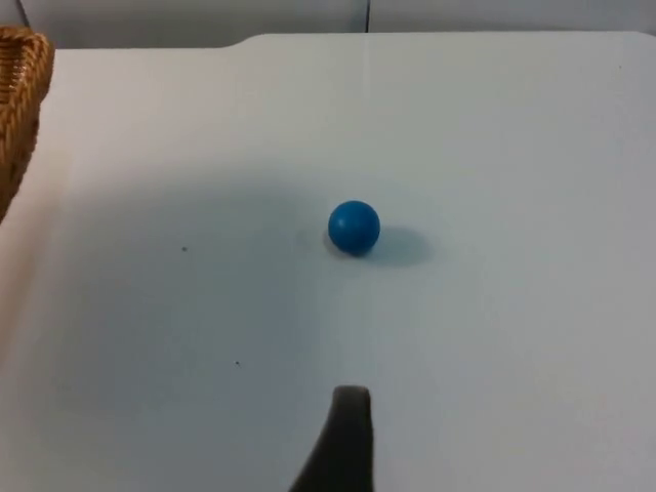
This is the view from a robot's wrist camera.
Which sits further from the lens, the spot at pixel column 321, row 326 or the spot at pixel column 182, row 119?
Of the spot at pixel column 182, row 119 and the spot at pixel column 321, row 326, the one sitting further away is the spot at pixel column 182, row 119.
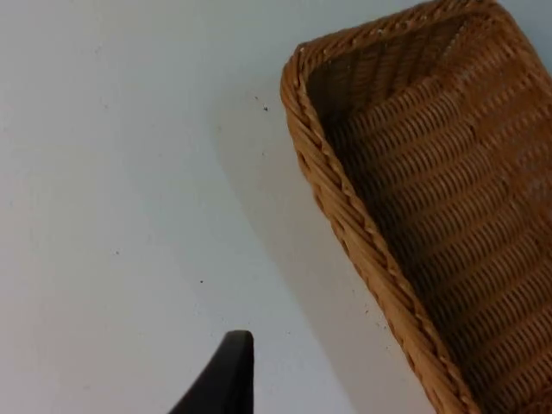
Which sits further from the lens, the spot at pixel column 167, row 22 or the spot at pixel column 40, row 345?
Of the spot at pixel column 40, row 345 and the spot at pixel column 167, row 22, the one sitting further away is the spot at pixel column 167, row 22.
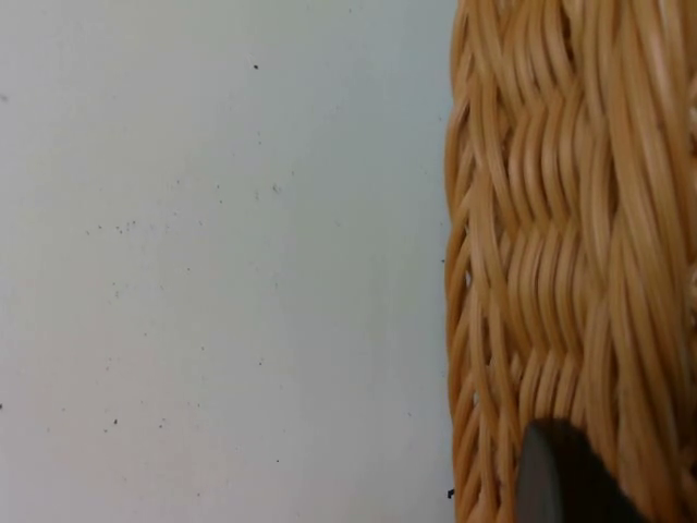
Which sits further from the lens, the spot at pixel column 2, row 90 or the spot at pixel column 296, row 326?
Of the spot at pixel column 296, row 326 and the spot at pixel column 2, row 90, the one sitting further away is the spot at pixel column 296, row 326.
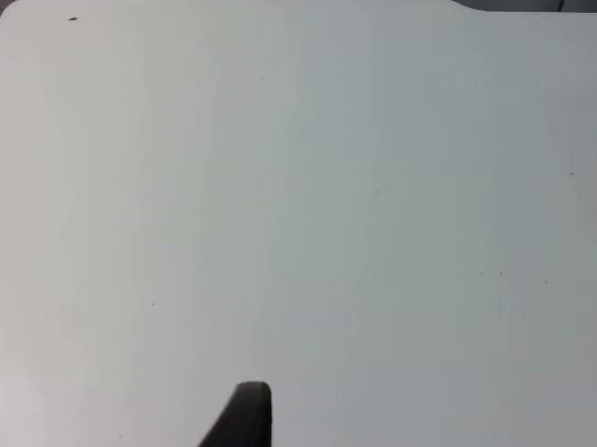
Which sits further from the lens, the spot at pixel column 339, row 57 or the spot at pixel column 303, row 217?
Of the spot at pixel column 303, row 217 and the spot at pixel column 339, row 57, the one sitting further away is the spot at pixel column 339, row 57.
